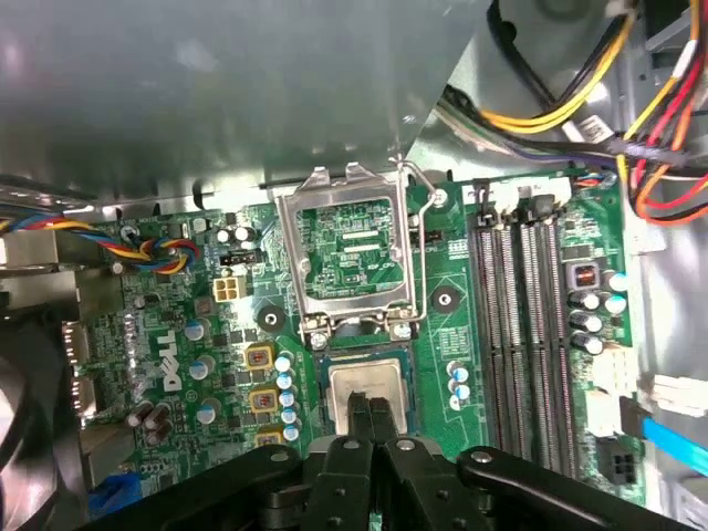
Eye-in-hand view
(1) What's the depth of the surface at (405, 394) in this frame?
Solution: Looks like 0.186 meters.
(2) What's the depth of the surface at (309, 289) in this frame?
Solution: Looks like 0.190 meters.
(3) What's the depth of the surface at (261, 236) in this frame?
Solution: Looks like 0.188 meters.
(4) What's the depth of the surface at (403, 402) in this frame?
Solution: Looks like 0.185 meters.
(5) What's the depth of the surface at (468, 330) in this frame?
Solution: Looks like 0.190 meters.
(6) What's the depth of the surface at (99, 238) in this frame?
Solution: Looks like 0.116 meters.
